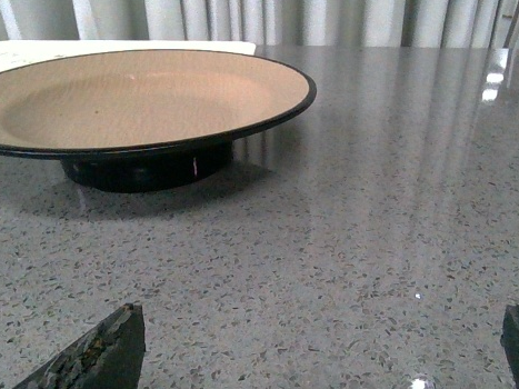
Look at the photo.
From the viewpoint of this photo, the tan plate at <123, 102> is thirty-three centimetres away.
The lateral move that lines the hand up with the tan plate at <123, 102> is twelve centimetres to the left.
